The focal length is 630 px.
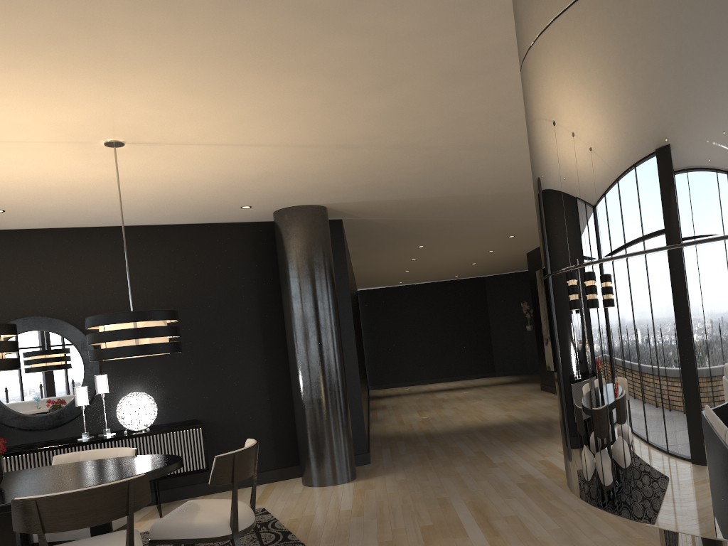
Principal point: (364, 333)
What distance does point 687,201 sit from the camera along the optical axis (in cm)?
124

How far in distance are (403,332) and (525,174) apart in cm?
1123

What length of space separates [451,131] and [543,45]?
286 cm

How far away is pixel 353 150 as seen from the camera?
4526 mm

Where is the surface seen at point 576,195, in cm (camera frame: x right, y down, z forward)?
(50, -32, 148)

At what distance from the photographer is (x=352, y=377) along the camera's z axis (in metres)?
6.92

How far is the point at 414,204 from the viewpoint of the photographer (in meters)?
6.63

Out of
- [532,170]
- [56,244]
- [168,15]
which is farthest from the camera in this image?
[56,244]

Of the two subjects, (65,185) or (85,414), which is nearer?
(65,185)

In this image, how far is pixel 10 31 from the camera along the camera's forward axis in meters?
2.49

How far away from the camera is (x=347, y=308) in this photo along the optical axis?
273 inches

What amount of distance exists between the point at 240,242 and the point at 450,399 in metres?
7.18

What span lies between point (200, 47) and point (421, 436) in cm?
638

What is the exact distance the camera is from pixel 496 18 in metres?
2.82

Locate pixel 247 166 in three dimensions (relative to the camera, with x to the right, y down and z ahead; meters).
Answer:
(-0.86, -1.23, 4.62)

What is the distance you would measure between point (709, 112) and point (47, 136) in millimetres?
3539

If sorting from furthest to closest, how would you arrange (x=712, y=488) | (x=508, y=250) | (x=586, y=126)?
(x=508, y=250), (x=586, y=126), (x=712, y=488)

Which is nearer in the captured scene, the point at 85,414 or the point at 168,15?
the point at 168,15

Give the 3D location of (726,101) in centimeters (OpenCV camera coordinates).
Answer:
(69, -44, 119)

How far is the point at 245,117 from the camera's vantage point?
3.67m

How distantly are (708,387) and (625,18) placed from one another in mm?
780

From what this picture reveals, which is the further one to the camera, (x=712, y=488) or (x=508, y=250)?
(x=508, y=250)

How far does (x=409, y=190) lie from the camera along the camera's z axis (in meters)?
5.99
